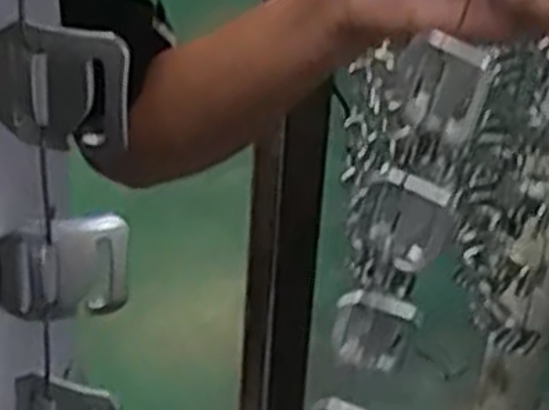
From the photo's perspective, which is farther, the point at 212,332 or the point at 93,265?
the point at 212,332

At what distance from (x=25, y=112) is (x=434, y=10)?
21.1 cm

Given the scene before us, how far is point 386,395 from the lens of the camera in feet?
5.999

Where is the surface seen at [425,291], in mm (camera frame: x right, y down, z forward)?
(272, 157, 1731)

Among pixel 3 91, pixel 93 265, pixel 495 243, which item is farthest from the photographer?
pixel 495 243

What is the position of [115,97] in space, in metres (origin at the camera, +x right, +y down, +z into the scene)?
(-0.045, -0.030, 0.269)

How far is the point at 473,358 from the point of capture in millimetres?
1821

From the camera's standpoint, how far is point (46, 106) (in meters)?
0.271

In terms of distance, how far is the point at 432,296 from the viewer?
173.1 centimetres

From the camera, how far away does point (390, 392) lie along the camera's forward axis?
1825 millimetres

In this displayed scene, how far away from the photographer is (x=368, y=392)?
1.815 metres

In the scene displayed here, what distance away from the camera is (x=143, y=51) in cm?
59.7

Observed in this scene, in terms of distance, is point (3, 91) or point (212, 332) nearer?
point (3, 91)

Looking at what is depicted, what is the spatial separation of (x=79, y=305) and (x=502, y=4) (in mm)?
212

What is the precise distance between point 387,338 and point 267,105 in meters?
1.269

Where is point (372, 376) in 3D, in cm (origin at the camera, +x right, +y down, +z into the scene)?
(18.3, 32.0, 179.1)

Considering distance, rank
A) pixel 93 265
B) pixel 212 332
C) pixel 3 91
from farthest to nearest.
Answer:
pixel 212 332 → pixel 93 265 → pixel 3 91

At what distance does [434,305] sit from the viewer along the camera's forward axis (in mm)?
1756

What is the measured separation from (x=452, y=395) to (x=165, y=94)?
142.3cm

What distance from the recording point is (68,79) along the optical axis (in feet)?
0.867

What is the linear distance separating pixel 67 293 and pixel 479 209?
664mm

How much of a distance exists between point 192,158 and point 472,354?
1.338 m

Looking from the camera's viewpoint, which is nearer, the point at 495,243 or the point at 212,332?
the point at 495,243
